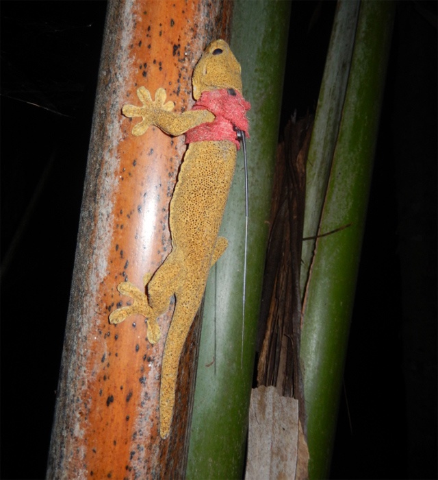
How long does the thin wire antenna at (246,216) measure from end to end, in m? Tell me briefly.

0.131 meters, roughly.

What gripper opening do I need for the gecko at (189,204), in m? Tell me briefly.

Approximately 0.028 meters.

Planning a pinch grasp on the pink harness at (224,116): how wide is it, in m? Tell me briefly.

Best guess: 0.036 meters.

